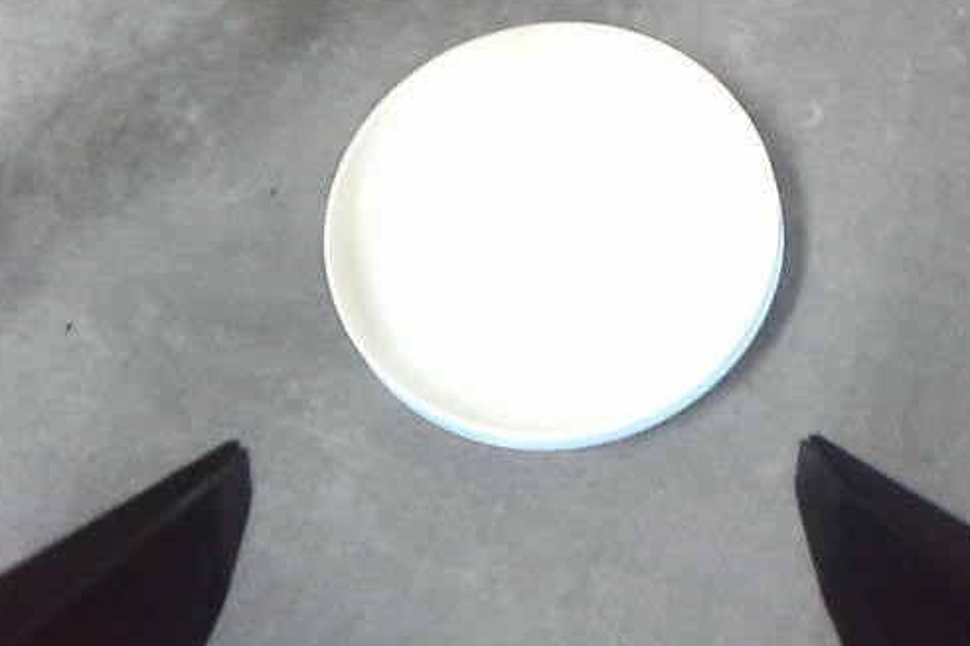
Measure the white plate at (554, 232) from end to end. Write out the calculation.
Actual size ≈ 20.8 cm
Opposite edges: (324, 236), (781, 236)
Size in the image = 781 − 324 = 457 px
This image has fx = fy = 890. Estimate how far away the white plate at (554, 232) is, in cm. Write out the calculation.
Depth = focal length × actual size ÷ size in the image = 890 × 20.8 ÷ 457 = 40.5 cm
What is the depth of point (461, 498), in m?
0.376
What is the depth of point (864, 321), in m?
0.378
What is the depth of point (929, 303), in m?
0.376
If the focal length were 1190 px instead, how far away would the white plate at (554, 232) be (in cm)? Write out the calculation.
Depth = focal length × actual size ÷ size in the image = 1190 × 20.8 ÷ 457 = 54.2 cm
